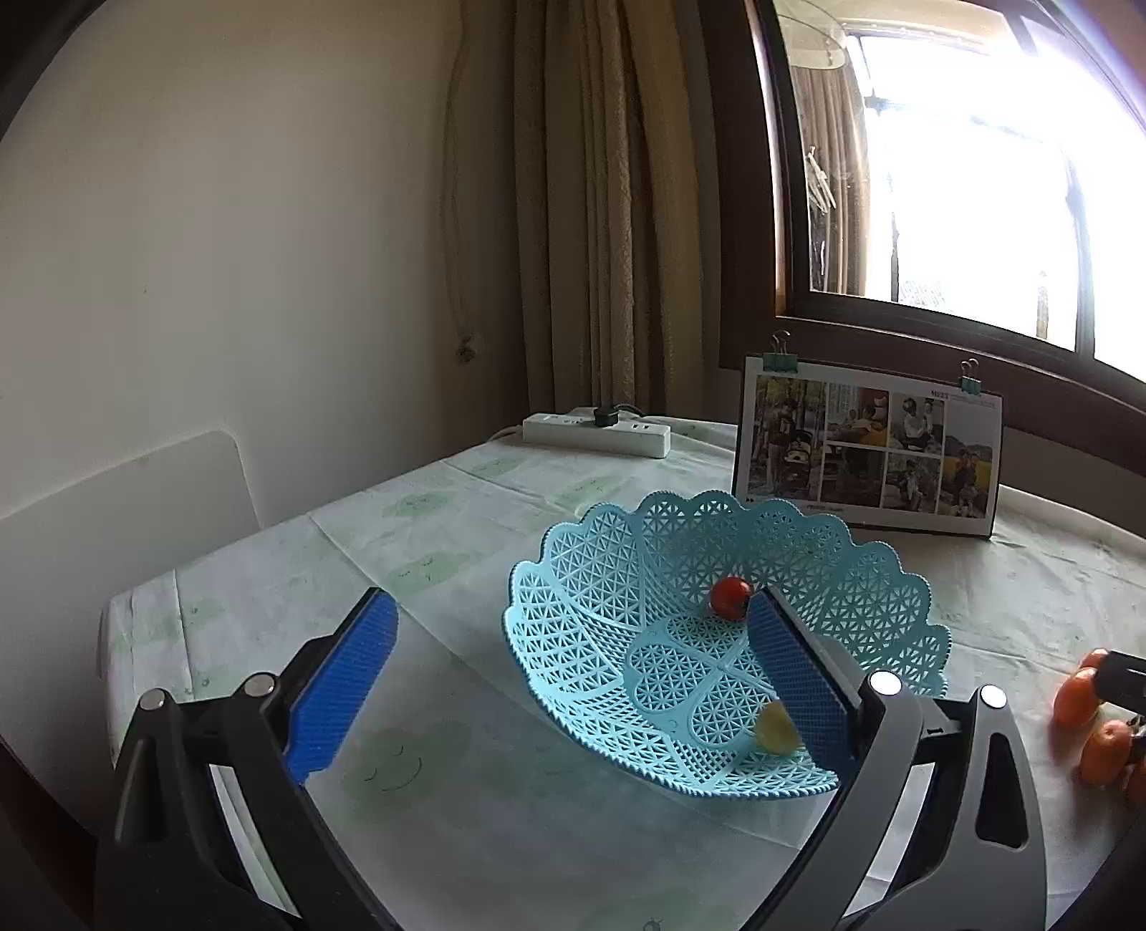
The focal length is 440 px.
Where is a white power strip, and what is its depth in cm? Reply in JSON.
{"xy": [630, 437], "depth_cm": 51.3}
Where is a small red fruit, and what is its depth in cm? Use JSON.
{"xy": [730, 596], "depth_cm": 23.7}
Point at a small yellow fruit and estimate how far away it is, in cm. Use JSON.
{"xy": [778, 735], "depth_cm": 14.3}
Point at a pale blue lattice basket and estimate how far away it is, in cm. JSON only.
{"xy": [614, 638], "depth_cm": 22.8}
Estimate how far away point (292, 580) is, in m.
0.280
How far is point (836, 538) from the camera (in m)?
0.236
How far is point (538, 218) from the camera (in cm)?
78.2
